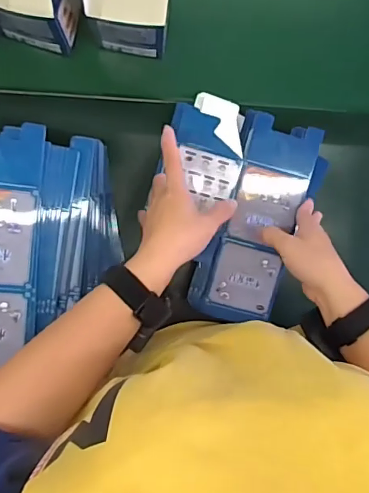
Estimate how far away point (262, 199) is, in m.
0.53
